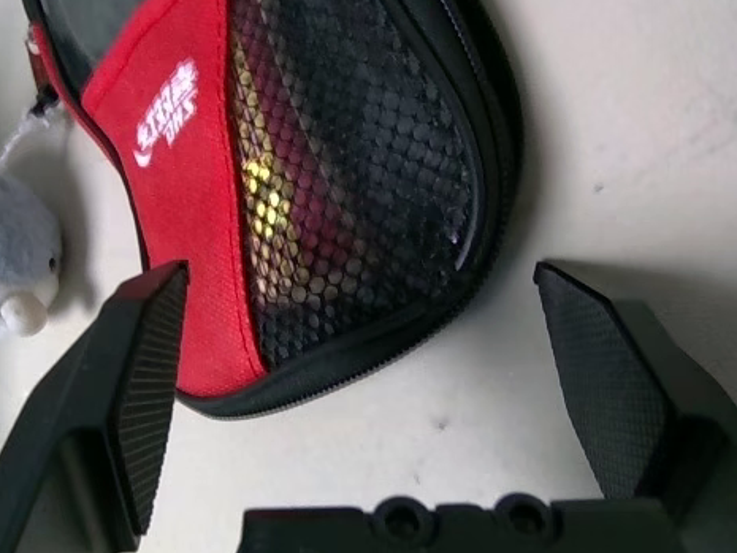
(1) I need to know: is the point at (313, 46) over 20 centimeters from the camera?
Solution: no
(2) What's the spatial distance between the point at (376, 97) and the paddle at (271, 190)? Roughly is fine.
Solution: approximately 4 centimeters
(3) The point at (156, 417) or the paddle at (271, 190), farther from camera?
Solution: the paddle at (271, 190)
